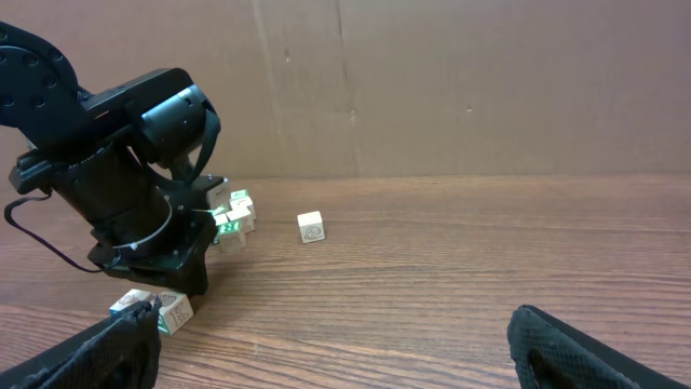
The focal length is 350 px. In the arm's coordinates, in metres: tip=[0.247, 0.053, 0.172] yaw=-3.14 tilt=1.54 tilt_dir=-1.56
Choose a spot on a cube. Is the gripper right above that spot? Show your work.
Cube: pixel (310, 225)
Going straight down, the gripper lands: below the image
Offset right in the image ≈ -0.065 m
Offset up in the image ≈ 0.323 m
Image right, in the arm's axes = (cos(yaw), sin(yaw)) = (cos(-3.14), sin(-3.14)) = (-1.000, -0.002)
Image up, in the arm's axes = (-sin(yaw), cos(yaw)) = (0.002, -1.000)
Move = offset right * image right + offset up * image up = -0.065 * (-1.000, -0.002) + 0.323 * (0.002, -1.000) = (0.066, -0.323) m
Goal = tip + move = (0.247, 0.053) + (0.066, -0.323) = (0.313, -0.270) m
Length of the move = sqrt(0.066^2 + (-0.323)^2) = 0.330 m
Lined up (within 0.02 m)? 0.330 >= 0.02, so no
